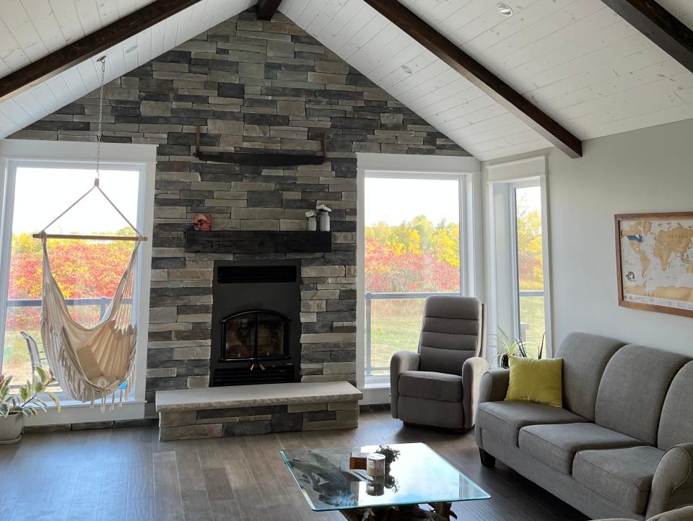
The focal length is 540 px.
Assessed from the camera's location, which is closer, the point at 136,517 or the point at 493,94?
the point at 136,517

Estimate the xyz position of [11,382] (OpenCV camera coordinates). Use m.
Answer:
(-2.89, 1.05, 4.62)

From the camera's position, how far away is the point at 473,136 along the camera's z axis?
5.34 meters

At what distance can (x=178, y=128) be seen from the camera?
16.4ft

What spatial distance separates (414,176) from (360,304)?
58.5 inches

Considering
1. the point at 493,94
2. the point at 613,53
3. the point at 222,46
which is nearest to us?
the point at 613,53

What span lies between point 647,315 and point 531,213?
176cm

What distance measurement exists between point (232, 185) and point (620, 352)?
11.6 feet

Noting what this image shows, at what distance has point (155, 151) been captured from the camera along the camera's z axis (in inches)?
193

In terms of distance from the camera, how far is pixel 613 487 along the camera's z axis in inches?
106

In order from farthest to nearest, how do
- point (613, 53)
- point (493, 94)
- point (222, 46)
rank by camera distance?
1. point (222, 46)
2. point (493, 94)
3. point (613, 53)

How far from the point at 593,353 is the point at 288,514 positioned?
7.78 ft

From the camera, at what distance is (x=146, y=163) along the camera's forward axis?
193 inches

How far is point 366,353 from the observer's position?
5531 mm

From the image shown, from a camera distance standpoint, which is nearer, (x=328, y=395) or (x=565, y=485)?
(x=565, y=485)

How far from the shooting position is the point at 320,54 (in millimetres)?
5379

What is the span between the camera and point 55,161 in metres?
4.73

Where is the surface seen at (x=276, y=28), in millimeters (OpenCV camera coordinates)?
(-682, -2274, 5254)

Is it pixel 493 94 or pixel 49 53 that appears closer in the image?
pixel 49 53

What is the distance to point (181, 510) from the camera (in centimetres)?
313

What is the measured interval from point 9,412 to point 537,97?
16.0 feet

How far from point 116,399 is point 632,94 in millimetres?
4710

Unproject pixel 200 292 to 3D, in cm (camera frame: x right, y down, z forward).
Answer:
(-135, 30, 496)
